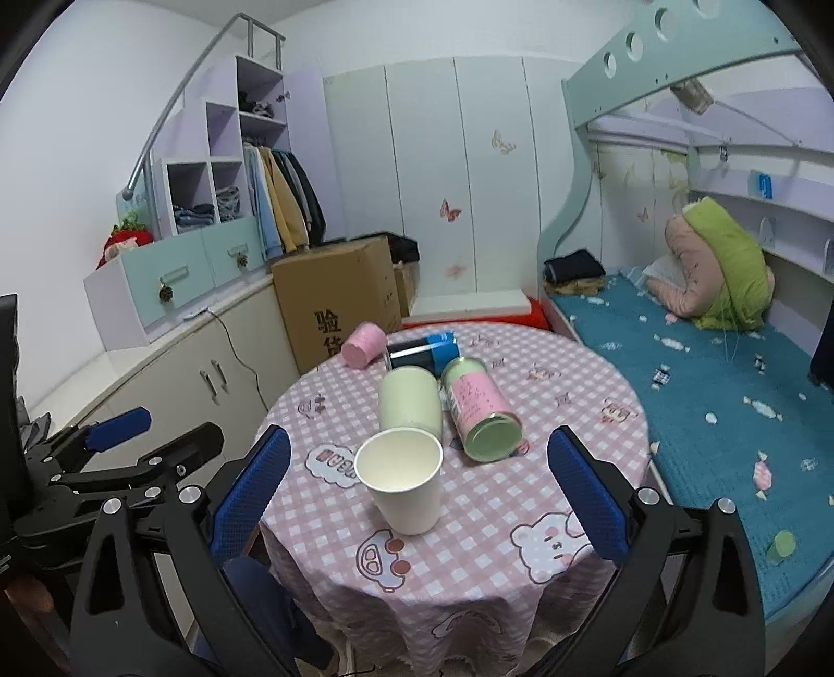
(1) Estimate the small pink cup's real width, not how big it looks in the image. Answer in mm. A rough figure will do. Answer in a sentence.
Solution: I'd estimate 62 mm.
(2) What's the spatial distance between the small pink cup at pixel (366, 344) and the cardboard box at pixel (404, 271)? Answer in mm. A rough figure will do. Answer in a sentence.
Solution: That's roughly 1115 mm.
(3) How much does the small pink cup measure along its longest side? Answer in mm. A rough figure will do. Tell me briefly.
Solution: Somewhere around 91 mm.
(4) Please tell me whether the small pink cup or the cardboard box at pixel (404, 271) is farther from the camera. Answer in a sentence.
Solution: The cardboard box lies farther out.
